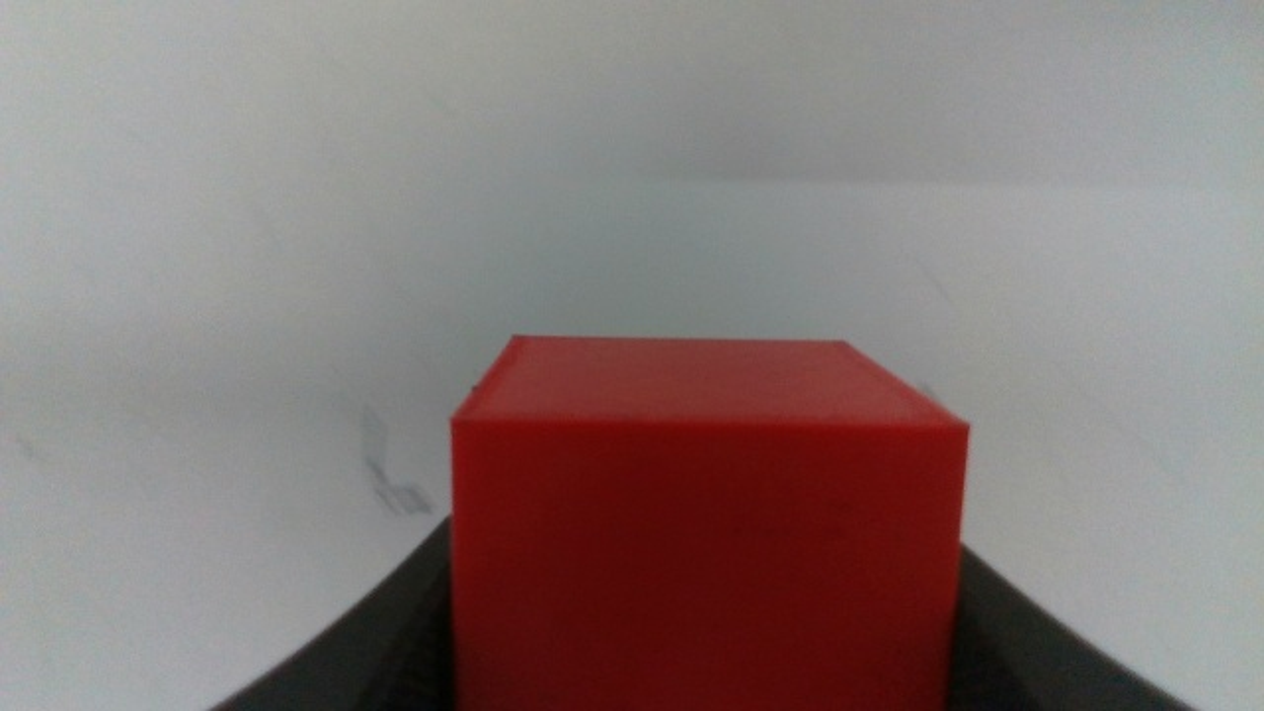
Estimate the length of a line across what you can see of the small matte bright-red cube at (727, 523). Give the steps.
Physical size ≈ 5.4 cm
Edges: (453, 523), (960, 523)
Apparent size = 960 - 453 = 507 px
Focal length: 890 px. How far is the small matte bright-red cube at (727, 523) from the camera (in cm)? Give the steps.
Distance = focal length × physical size / apparent size = 890 × 5.4 / 507 = 9.5 cm
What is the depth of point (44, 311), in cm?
24.2
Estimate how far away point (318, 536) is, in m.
0.248
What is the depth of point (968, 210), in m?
0.245
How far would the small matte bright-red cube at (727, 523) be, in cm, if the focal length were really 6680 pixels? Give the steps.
Distance = focal length × physical size / apparent size = 6680 × 5.4 / 507 = 71.1 cm
